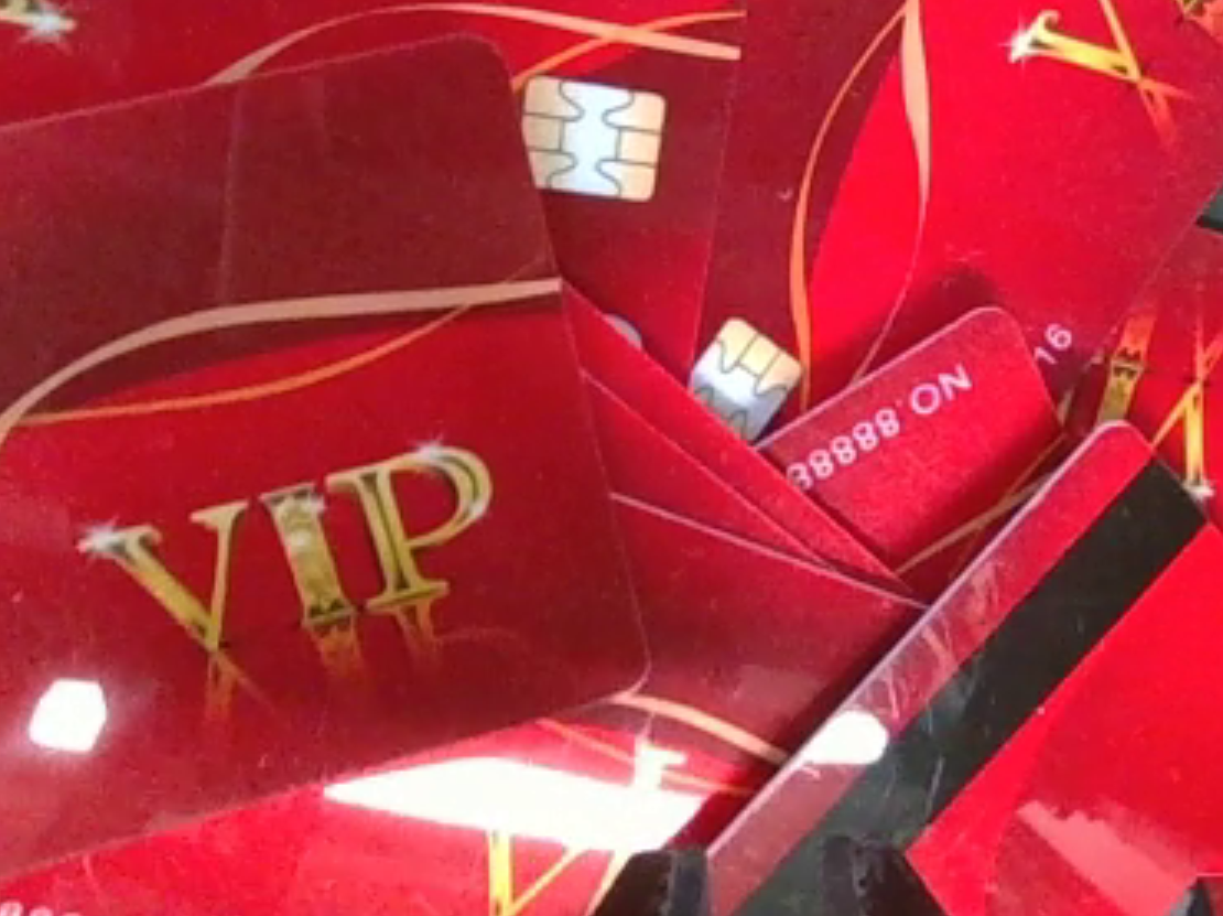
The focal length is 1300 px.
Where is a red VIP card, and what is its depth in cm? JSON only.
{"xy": [127, 514], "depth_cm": 9.4}
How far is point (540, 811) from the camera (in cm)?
11.3
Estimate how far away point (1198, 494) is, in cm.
13.1
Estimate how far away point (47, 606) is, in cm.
9.4
